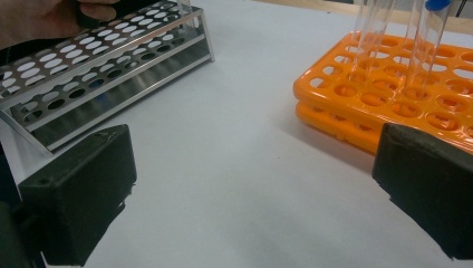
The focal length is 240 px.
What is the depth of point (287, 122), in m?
0.250
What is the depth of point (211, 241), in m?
0.177
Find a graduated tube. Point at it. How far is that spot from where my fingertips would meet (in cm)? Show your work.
Where the fingertips would meet: at (255, 148), depth ≈ 11.2 cm
Graduated tube: at (434, 15), depth ≈ 14.9 cm
Ahead = object depth − fingertip depth = 14.9 − 11.2 = 3.7 cm
Right of the fingertips ≈ 11.3 cm
Down from the fingertips ≈ -8.0 cm
Straight-line distance = √(ahead² + right² + down²) = √(3.7² + 11.3² + (-8.0)²) = 14.3 cm
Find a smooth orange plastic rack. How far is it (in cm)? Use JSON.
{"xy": [350, 101], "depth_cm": 18.8}
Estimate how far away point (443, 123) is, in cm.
16.2
